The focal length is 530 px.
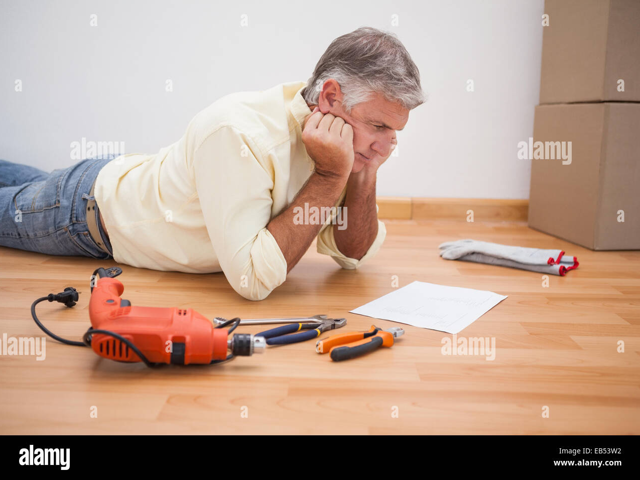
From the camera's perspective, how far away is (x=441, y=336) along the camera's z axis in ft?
3.50

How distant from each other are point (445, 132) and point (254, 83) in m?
0.88

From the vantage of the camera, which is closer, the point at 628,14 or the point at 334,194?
the point at 334,194

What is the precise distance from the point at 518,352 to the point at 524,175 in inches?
63.3

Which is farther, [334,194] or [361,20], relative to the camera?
[361,20]

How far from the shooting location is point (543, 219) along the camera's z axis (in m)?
2.26

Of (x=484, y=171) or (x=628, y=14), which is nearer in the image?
(x=628, y=14)

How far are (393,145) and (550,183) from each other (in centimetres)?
114

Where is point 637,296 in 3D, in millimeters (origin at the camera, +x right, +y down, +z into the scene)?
(824, 148, 1374)

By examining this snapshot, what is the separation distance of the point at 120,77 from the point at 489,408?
2.14 meters

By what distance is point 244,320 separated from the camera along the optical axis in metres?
1.10

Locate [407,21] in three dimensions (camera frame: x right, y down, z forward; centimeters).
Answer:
(38, -94, 228)

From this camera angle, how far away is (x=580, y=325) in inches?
45.5

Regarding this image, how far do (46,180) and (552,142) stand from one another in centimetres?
187

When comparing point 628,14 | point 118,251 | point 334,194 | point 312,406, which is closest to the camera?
point 312,406

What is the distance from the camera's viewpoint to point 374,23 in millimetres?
2273

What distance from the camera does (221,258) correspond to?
1206mm

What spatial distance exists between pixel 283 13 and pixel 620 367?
1924 mm

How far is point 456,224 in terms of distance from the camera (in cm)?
239

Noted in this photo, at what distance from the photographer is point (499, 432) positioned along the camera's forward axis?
29.0 inches

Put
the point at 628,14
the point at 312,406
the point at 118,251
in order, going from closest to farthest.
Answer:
the point at 312,406, the point at 118,251, the point at 628,14

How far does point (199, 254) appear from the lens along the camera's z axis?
1.41 m

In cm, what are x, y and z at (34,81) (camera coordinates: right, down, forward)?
(-126, -70, 234)
